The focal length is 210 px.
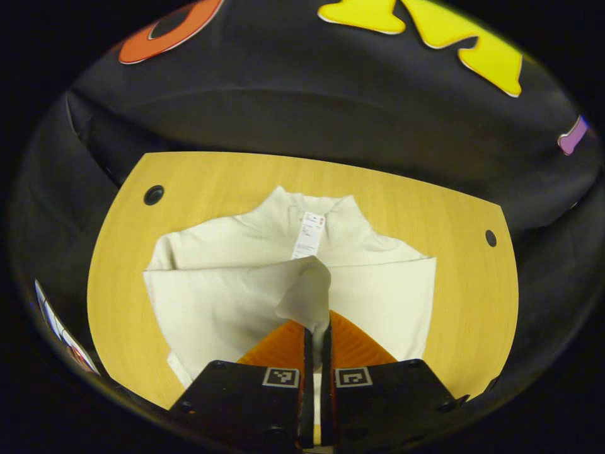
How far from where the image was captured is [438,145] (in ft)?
0.920

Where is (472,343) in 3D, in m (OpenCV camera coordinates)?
(0.360, 0.288, 0.242)

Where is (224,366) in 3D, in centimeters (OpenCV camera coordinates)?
(-3.8, 7.2, 6.7)

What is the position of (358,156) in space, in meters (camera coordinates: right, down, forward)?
(0.109, -0.163, 0.372)

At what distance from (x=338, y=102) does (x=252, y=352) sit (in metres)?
0.336

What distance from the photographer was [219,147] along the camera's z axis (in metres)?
0.383

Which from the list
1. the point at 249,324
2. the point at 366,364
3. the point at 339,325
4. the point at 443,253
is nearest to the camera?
the point at 366,364

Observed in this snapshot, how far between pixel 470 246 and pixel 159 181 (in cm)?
72.8

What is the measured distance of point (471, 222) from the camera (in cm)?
37.6

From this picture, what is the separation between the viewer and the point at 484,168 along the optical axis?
0.947ft

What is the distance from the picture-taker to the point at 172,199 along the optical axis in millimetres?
342

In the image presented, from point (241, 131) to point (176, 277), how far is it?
31.0cm

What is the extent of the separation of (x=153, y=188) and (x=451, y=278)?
26.20 inches

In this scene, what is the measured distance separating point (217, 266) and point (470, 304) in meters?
0.496

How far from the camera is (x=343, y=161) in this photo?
0.395 m

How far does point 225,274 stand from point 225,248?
0.155ft

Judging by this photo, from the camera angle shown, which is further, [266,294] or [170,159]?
[170,159]

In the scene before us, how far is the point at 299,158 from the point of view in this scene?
15.99 inches

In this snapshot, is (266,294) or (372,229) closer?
(266,294)

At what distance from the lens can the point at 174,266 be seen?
0.287m

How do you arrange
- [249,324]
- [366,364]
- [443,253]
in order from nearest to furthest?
[366,364], [249,324], [443,253]

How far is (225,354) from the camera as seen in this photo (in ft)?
0.737

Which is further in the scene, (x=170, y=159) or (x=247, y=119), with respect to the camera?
(x=170, y=159)
